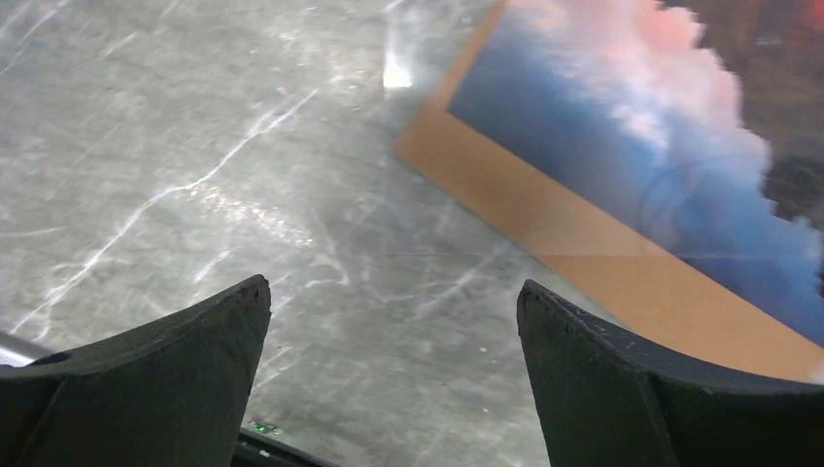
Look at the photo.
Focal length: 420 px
Operator: How far is the brown backing board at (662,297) in front of your fingers, counting only the gripper's forward direction (m)? A rough figure will do. Just the number.
Robot: 0.05
Operator: Which direction, left or right, aligns the end effector with the brown backing board?
Robot: right
